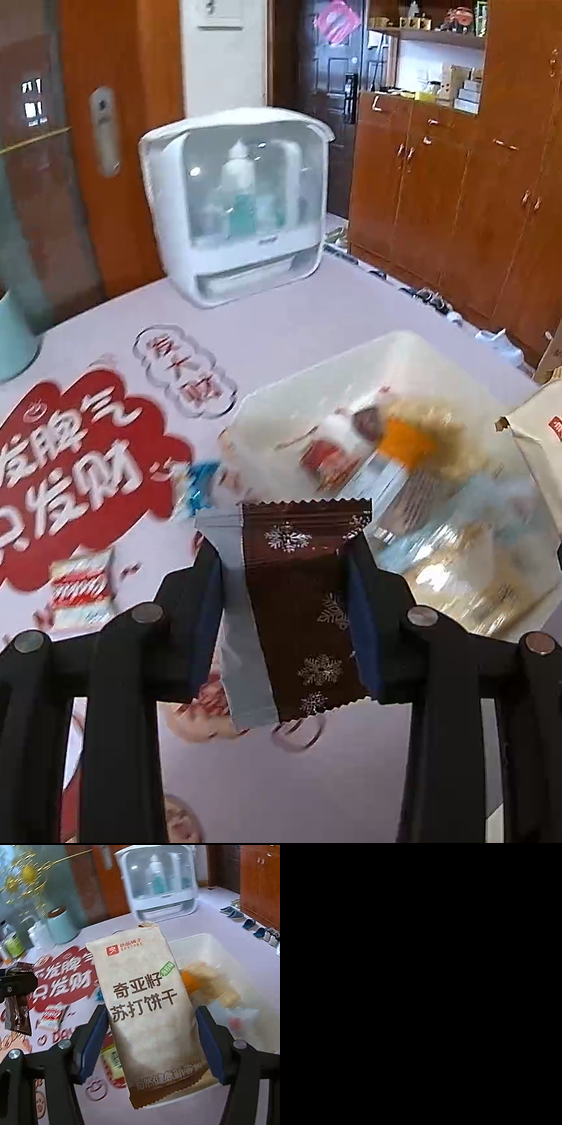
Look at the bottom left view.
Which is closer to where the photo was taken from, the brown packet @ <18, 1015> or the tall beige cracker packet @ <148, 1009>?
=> the tall beige cracker packet
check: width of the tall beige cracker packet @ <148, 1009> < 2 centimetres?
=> nope
